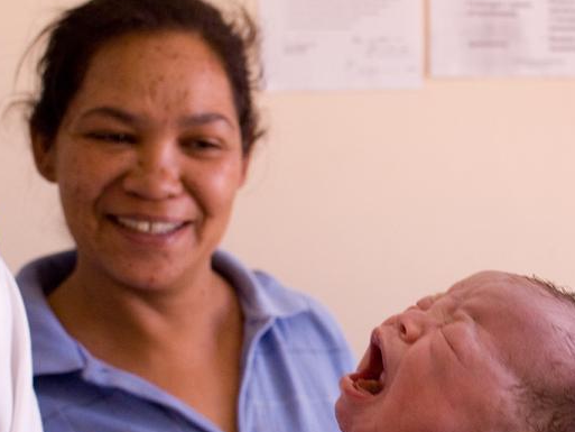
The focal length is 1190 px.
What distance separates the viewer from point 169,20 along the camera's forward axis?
1.74 meters

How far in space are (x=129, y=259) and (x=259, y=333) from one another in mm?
231

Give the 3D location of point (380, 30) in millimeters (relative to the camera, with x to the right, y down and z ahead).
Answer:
(174, -346, 2234)

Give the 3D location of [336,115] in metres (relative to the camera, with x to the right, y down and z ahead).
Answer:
(0.09, -0.19, 2.25)

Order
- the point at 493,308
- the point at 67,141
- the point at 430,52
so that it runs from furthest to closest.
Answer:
the point at 430,52, the point at 67,141, the point at 493,308

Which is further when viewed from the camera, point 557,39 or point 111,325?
point 557,39

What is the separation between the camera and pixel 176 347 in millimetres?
1778

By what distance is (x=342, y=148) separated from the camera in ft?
7.39

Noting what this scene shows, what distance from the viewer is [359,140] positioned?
7.40ft

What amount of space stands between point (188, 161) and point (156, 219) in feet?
0.31

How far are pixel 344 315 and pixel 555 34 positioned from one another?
0.68 m

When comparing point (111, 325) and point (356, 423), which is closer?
point (356, 423)

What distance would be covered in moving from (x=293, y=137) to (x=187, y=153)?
1.79 feet

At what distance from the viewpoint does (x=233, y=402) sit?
177cm

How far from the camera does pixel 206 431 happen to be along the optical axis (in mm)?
1674

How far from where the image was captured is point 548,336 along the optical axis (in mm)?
1090

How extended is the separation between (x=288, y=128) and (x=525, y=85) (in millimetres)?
468

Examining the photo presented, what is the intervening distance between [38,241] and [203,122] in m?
0.63

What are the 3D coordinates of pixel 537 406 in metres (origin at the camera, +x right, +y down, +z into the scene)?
(0.23, 0.18, 1.08)

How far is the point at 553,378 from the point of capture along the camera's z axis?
3.52 ft

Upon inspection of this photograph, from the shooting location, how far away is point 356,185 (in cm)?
226

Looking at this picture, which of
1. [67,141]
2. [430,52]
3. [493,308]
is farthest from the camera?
[430,52]

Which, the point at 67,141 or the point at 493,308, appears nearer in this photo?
the point at 493,308
